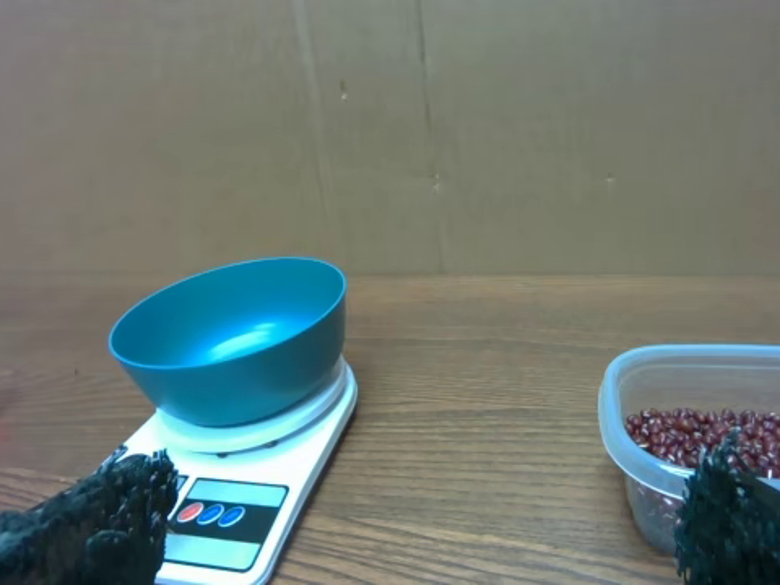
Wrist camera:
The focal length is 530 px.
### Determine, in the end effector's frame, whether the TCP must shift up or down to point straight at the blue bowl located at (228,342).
Down

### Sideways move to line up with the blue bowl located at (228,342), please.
17.8 cm left

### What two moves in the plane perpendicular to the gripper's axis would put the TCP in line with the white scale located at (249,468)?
12.1 cm left and 17.5 cm down

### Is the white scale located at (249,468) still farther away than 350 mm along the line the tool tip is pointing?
Nope

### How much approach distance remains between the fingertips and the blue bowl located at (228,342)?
Approx. 31.7 cm

